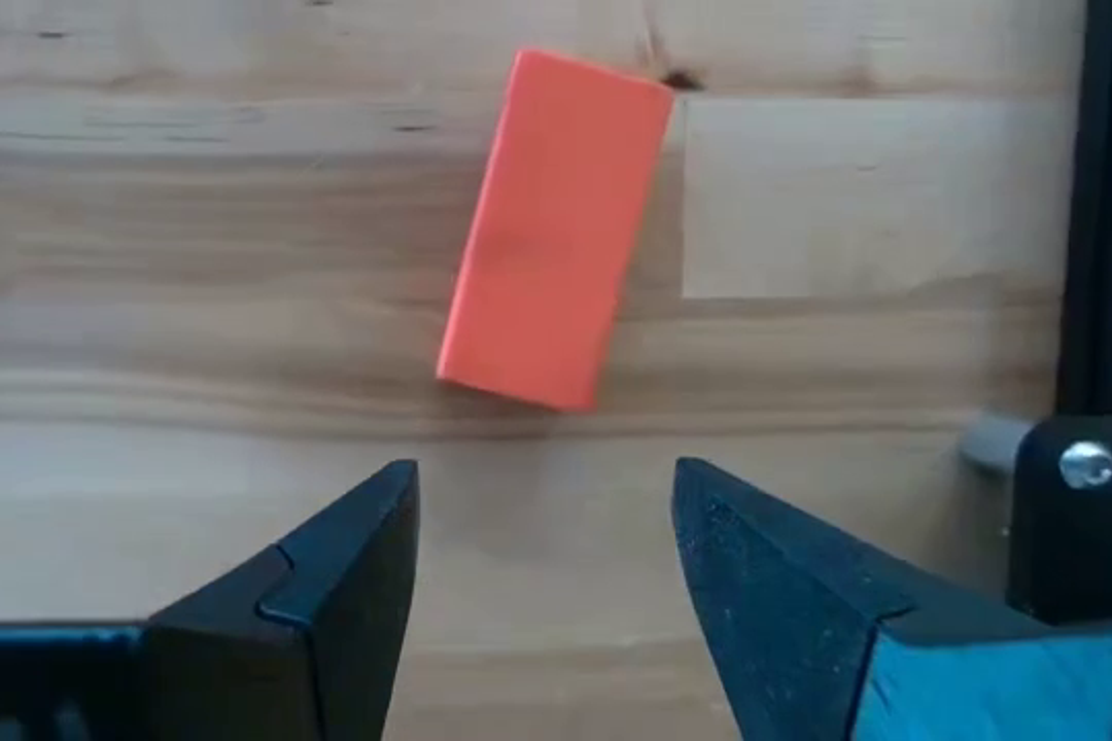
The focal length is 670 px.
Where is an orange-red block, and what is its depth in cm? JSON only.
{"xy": [581, 132], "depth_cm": 12.0}
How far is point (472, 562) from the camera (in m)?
0.155
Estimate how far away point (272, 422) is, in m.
0.150
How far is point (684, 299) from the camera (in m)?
0.150
